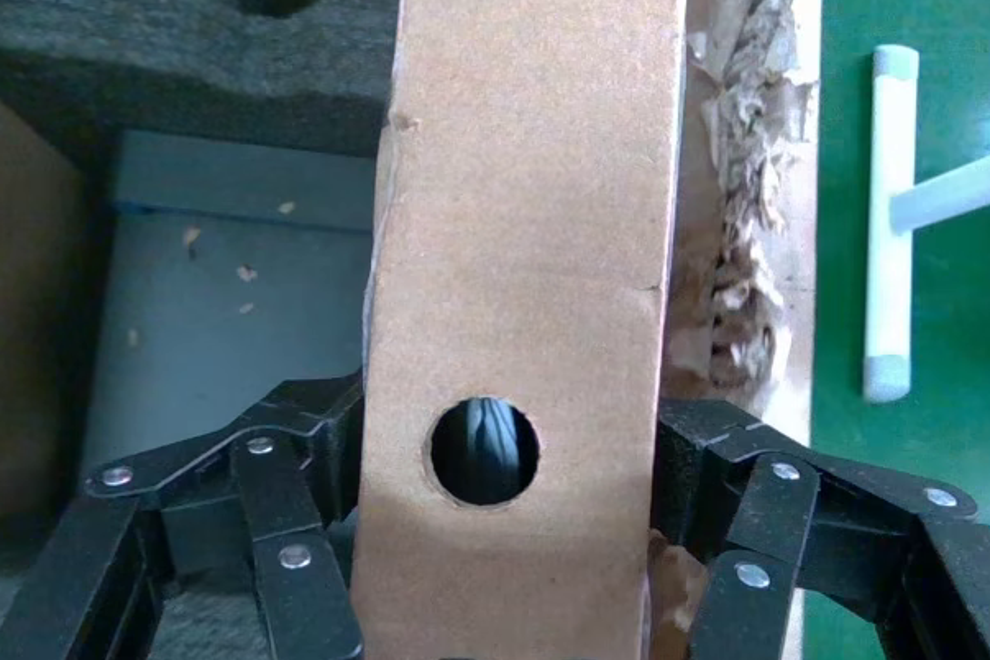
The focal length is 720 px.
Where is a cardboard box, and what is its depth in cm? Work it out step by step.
Location: (531, 151)
Edges: (374, 307), (662, 326)
Apparent span = sqrt((662 - 374)**2 + (326 - 307)**2) = 289 px
Real span ~ 4.9 cm
Distance = focal length * real span / apparent span = 720 * 4.9 / 289 = 12.2 cm
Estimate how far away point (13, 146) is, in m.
0.343
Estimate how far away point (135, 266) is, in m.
0.365
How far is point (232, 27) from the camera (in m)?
0.291
